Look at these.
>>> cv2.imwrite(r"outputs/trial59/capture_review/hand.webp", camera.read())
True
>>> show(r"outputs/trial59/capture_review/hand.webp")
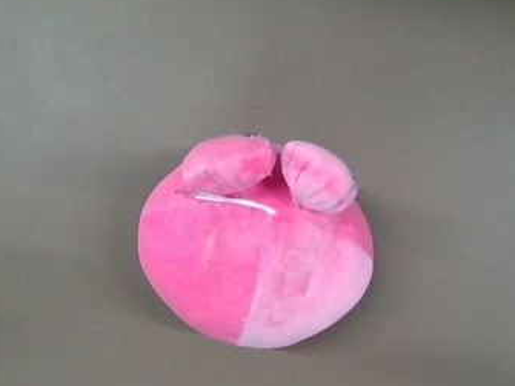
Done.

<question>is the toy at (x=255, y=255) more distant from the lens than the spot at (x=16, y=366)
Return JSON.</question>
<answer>{"answer": false}</answer>
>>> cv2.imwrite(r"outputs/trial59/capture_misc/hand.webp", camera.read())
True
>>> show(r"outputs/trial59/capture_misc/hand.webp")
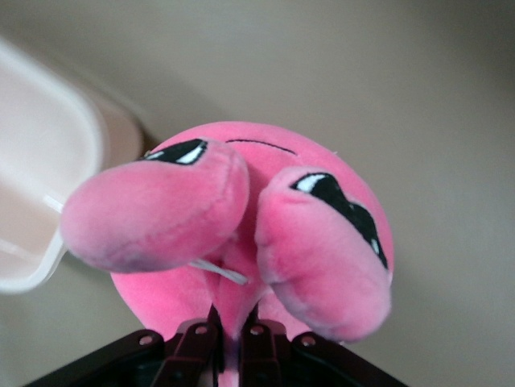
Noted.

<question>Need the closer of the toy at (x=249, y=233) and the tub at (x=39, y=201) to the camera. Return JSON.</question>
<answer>{"answer": "toy"}</answer>
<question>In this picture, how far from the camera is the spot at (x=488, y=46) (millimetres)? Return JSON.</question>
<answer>{"answer_mm": 359}</answer>
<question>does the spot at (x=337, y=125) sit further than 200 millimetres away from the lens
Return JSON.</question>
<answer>{"answer": true}</answer>
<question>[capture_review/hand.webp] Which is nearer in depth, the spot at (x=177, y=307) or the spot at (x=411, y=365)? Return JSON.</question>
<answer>{"answer": "spot at (x=177, y=307)"}</answer>
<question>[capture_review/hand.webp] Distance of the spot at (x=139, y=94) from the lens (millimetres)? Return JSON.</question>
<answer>{"answer_mm": 546}</answer>
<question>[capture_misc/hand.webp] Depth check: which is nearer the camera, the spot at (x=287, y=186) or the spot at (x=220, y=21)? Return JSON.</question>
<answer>{"answer": "spot at (x=287, y=186)"}</answer>
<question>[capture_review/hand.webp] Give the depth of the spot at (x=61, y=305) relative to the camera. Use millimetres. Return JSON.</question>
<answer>{"answer_mm": 549}</answer>
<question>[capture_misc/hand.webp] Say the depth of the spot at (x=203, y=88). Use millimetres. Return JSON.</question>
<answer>{"answer_mm": 402}</answer>
